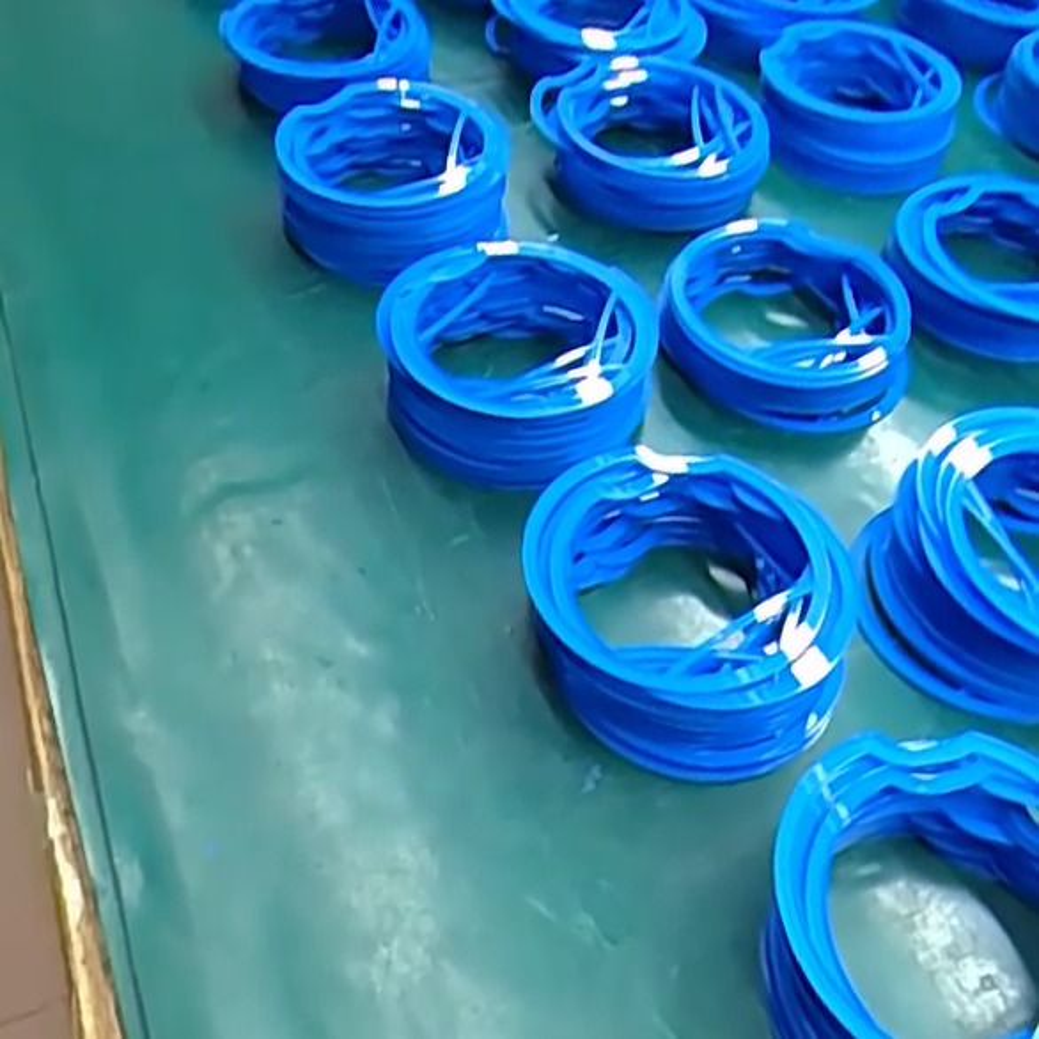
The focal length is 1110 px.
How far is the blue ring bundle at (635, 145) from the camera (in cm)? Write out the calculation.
Opposite edges: (533, 123), (767, 123)
Real size ≈ 11.3 cm
Apparent size = 767 - 533 = 234 px
Distance = focal length × real size / apparent size = 1110 × 11.3 / 234 = 53.6 cm
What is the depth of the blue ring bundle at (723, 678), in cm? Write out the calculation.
Opposite edges: (688, 456), (690, 783)
Real size ≈ 10.4 cm
Apparent size = √((690 - 688)² + (783 - 456)²) = 327 px
Distance = focal length × real size / apparent size = 1110 × 10.4 / 327 = 35.3 cm
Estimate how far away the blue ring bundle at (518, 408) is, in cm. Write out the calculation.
Opposite edges: (377, 339), (659, 339)
Real size ≈ 10.7 cm
Apparent size = 659 - 377 = 282 px
Distance = focal length × real size / apparent size = 1110 × 10.7 / 282 = 42.1 cm
